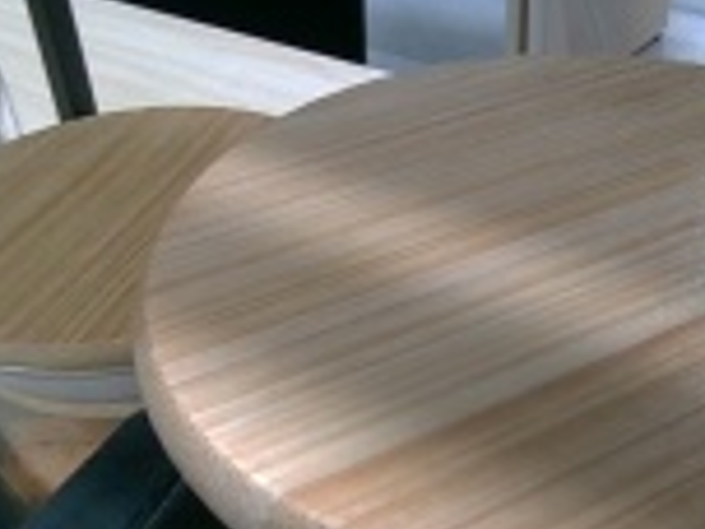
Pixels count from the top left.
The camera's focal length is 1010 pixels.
camera to the spot at (605, 127) distance pls
(in millimetres) A rough figure will do. -> Around 82 millimeters
How far away does the spot at (336, 238) sit from the point where this was shot (millimetres)? A rough figure will do. -> Around 72 millimeters
The leaf jar at pixel (609, 522) and the spot at (660, 303): distance (millimetres)? A rough figure will do. -> Around 18 millimeters
Tell me if the spot at (25, 187) is nearer to the camera than 100 millimeters. Answer yes or no. -> No
What's the depth of the leaf jar at pixel (609, 522) in this frame (millimetres)? A rough figure will do. -> Around 50 millimeters
Range to the spot at (637, 109) (millimetres)? A rough figure will do. -> Around 84 millimeters
In this picture, how far from the camera is the spot at (660, 303) (millimetres)? A rough figure will do. -> Around 64 millimeters
